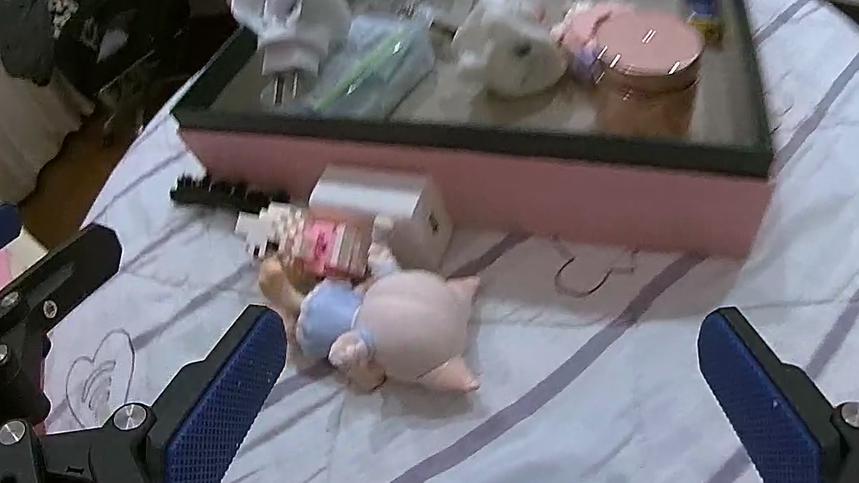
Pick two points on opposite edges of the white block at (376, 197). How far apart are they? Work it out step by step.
Real size ≈ 6.0 cm
Edges: (329, 166), (448, 243)
Size in pixels = √((448 − 329)² + (243 − 166)²) = 142 px
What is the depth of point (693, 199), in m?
0.16
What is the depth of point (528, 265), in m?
0.20
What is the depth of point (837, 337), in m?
0.14
